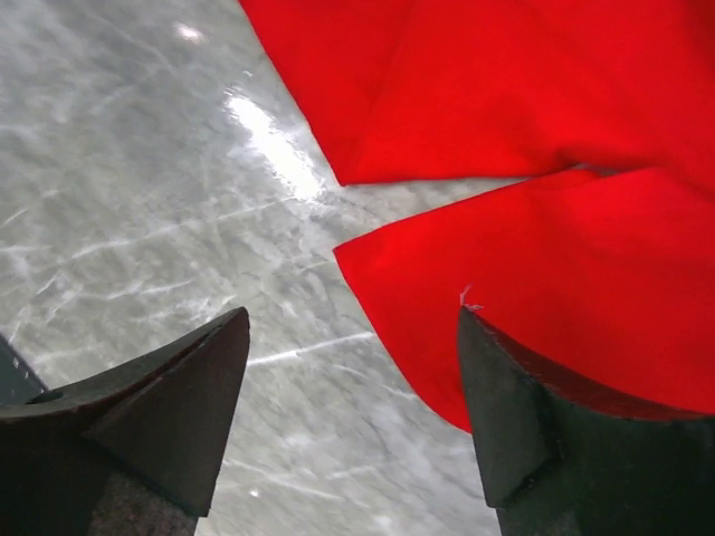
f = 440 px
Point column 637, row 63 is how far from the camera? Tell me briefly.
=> 16.1 cm.
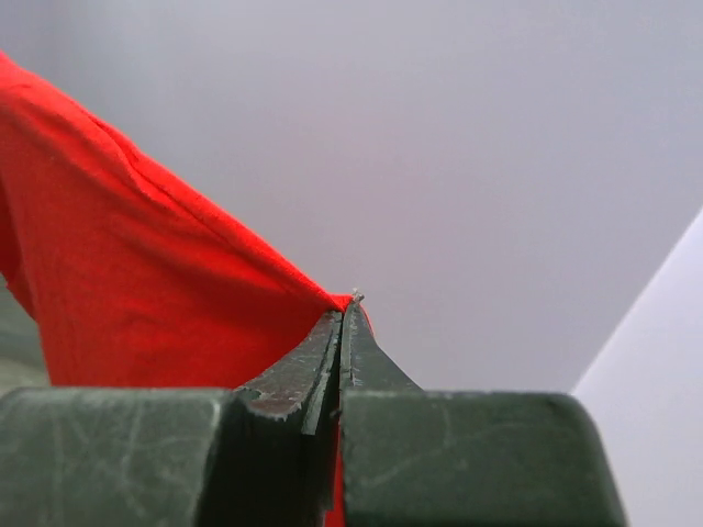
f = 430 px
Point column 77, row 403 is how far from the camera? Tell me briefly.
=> 3.4 cm.
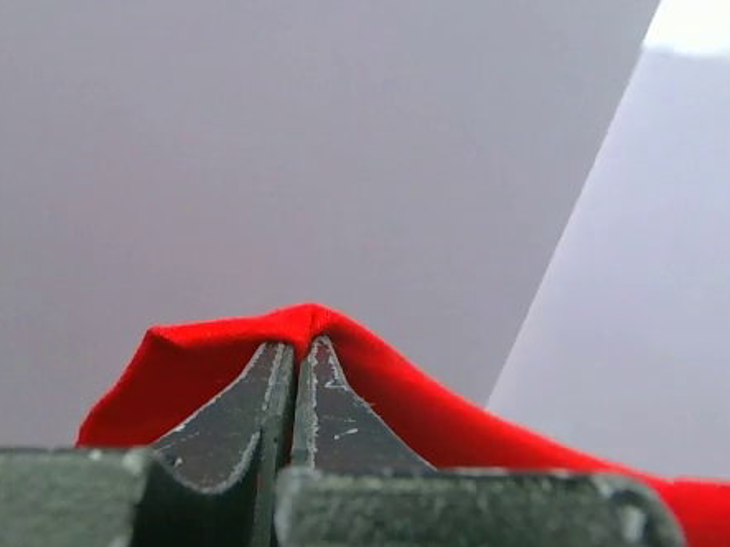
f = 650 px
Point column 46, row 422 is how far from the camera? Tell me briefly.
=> 66.0 cm.
